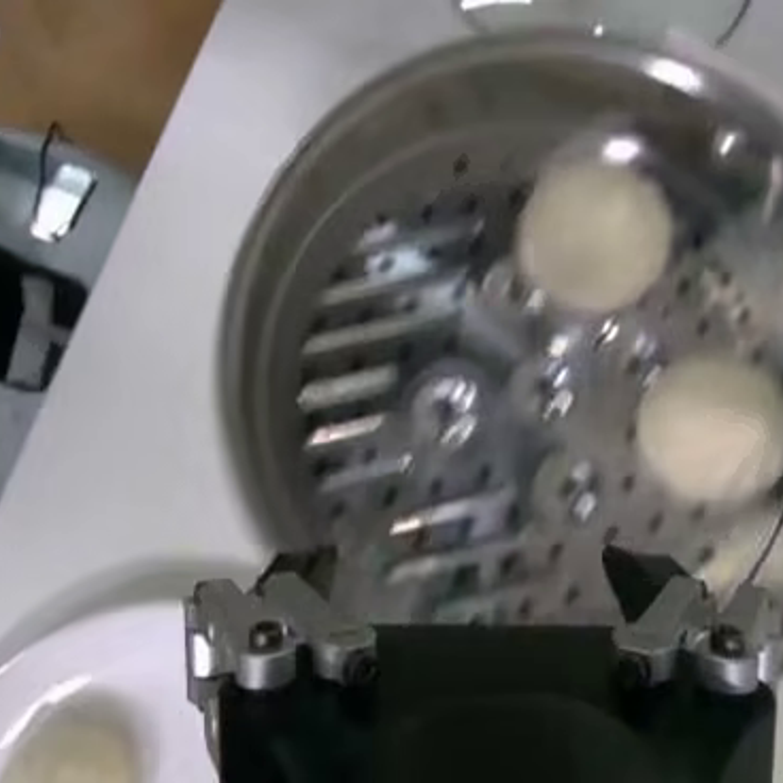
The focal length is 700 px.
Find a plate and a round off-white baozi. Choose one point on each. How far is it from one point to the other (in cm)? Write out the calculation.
Plate: pixel (113, 658), depth ≈ 43.8 cm
Round off-white baozi: pixel (594, 226), depth ≈ 33.2 cm
Gap across the image ≈ 37.4 cm
Depth gap = 43.8 - 33.2 = 10.6 cm
Straight-line distance = √(gap across the image² + depth gap²) = √(37.4² + 10.6²) = 38.9 cm
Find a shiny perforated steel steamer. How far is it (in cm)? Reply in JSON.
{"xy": [428, 398], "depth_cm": 35.4}
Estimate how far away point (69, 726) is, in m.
0.436
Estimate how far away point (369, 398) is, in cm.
35.1
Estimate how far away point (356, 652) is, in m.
0.148
